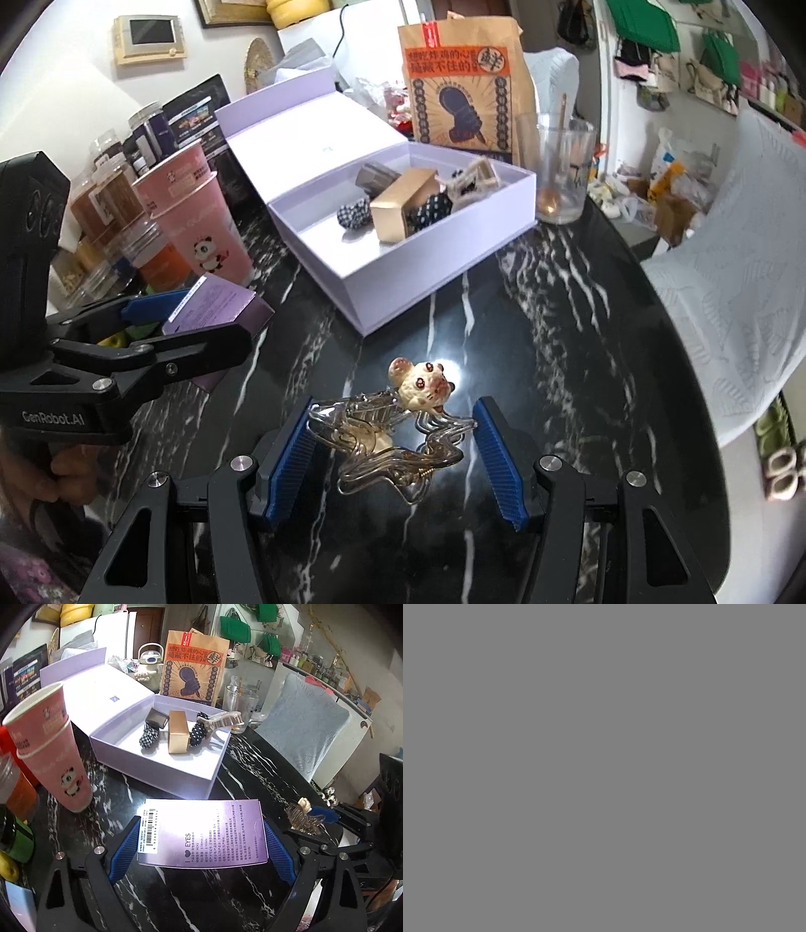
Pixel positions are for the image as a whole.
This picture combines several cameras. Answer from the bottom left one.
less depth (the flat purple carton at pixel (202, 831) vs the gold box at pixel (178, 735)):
flat purple carton
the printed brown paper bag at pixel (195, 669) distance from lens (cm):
31.9
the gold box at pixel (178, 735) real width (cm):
3.7
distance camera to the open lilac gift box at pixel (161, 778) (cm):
21.8
